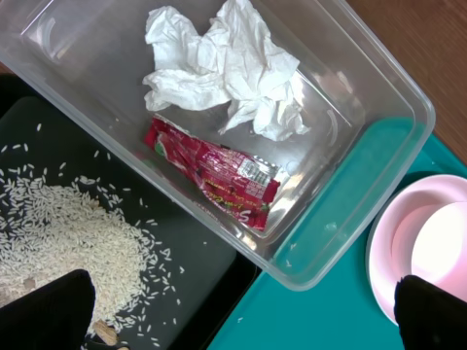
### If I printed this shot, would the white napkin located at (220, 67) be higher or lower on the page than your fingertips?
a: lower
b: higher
b

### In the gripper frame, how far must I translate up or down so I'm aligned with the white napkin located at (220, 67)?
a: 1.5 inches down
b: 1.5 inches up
b

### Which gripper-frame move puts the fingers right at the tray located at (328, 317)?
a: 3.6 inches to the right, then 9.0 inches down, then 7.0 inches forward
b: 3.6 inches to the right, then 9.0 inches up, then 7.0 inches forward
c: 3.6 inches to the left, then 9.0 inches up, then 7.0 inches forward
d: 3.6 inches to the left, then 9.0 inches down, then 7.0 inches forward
a

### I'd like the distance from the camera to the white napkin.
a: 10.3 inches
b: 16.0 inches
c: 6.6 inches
a

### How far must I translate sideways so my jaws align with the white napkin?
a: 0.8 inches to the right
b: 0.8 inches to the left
b

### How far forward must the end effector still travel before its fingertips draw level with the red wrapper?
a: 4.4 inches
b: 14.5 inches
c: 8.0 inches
c

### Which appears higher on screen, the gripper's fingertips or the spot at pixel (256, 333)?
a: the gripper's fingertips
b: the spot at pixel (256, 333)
a

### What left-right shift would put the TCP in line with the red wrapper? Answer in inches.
0.5 inches to the left

